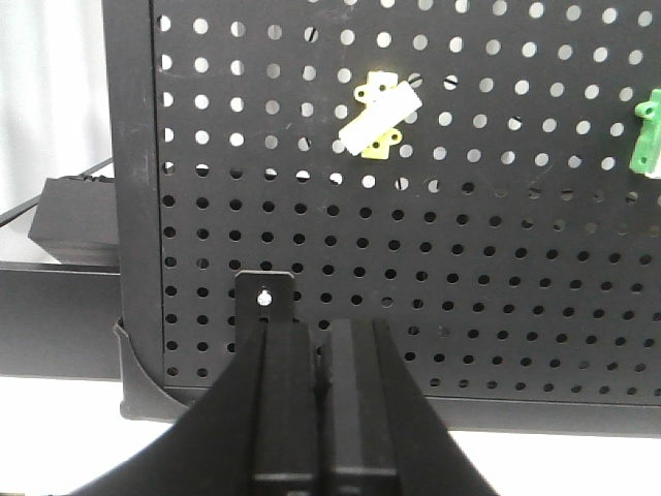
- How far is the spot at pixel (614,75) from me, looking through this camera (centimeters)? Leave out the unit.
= 23.0
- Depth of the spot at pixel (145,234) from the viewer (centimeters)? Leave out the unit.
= 25.0
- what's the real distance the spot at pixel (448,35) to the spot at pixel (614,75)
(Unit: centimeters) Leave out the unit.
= 7.8
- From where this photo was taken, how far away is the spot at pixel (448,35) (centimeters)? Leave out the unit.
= 22.3
